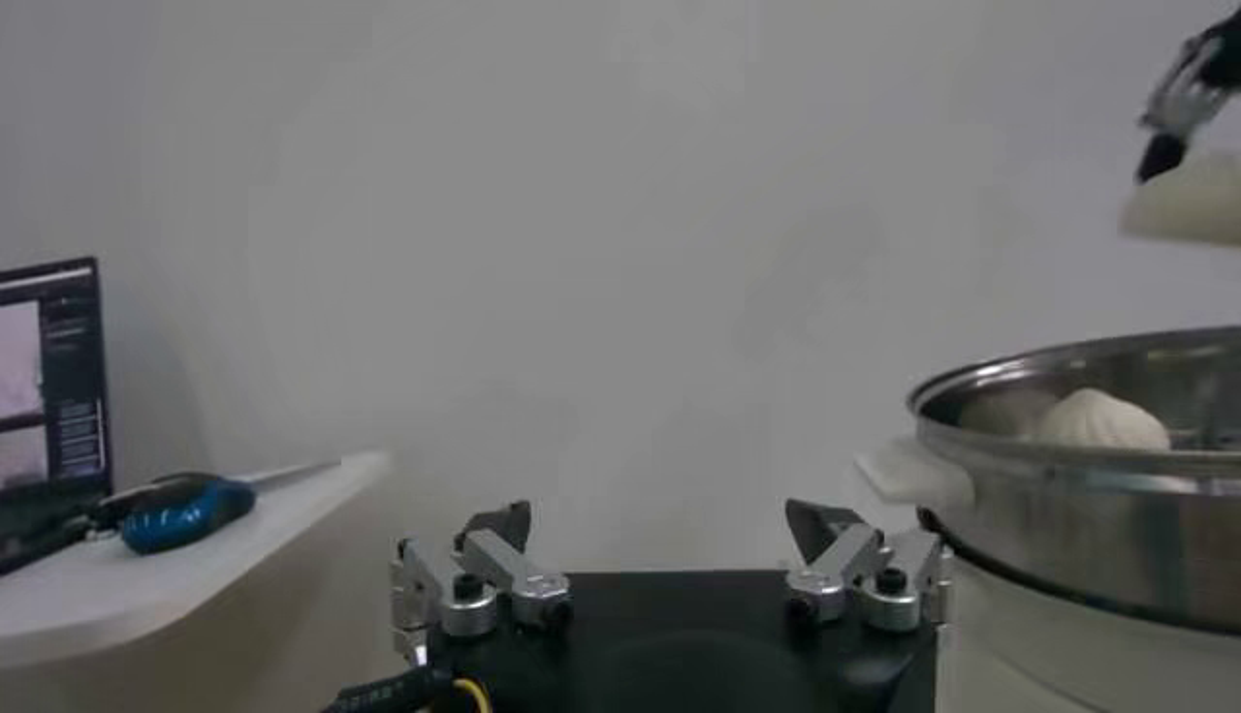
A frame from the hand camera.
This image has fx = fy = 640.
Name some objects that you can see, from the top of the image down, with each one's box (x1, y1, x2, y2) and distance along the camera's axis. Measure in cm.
- black laptop: [0, 258, 112, 574]; 61.5 cm
- metal steamer pot: [857, 327, 1241, 634]; 25.3 cm
- white steamed bun: [1030, 388, 1171, 450]; 40.9 cm

